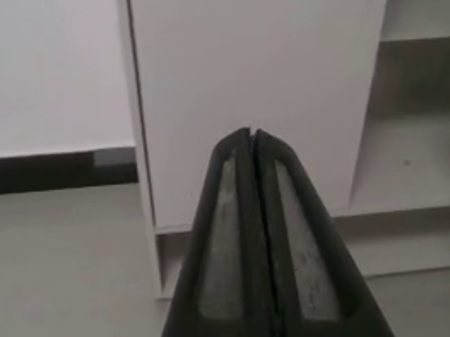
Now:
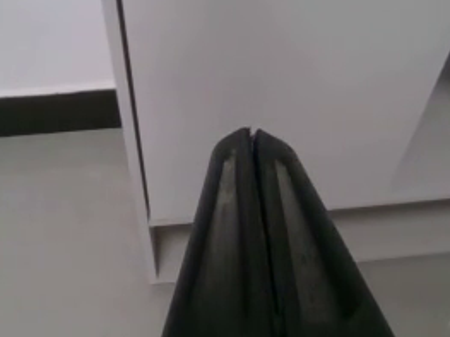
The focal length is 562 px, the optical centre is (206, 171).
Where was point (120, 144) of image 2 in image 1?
[132, 194]
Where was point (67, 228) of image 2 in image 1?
[87, 259]
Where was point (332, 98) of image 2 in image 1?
[292, 115]
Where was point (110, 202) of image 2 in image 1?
[123, 238]
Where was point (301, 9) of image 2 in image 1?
[261, 44]
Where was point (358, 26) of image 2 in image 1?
[303, 56]
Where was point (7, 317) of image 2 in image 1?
[35, 330]
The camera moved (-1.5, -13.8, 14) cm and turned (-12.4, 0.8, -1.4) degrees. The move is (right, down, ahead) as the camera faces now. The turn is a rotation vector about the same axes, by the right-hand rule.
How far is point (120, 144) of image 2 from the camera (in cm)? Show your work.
In image 1: (132, 194)
Lens distortion: small
With the camera's turn undone = (132, 194) rotated by (12.4, -0.8, 1.4) degrees = (124, 69)
Parallax in y = 69 - 144 = -75 px
Pixels from centre = 69 - 171 = -102 px
Depth = (focal length * move down - pixels from centre * move ahead) / parallax = (562 * (-13.8) - (-102) * 14) / (-75) = (-7755.6 - (-1428)) / (-75) = -6327.6 / (-75) = 84.4 cm
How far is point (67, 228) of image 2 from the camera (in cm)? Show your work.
In image 1: (87, 259)
Lens distortion: small
With the camera's turn undone = (87, 259) rotated by (12.4, -0.8, 1.4) degrees = (79, 134)
Parallax in y = 134 - 228 = -94 px
Pixels from centre = 134 - 171 = -37 px
Depth = (focal length * move down - pixels from centre * move ahead) / parallax = (562 * (-13.8) - (-37) * 14) / (-94) = (-7755.6 - (-518)) / (-94) = -7237.6 / (-94) = 77.0 cm
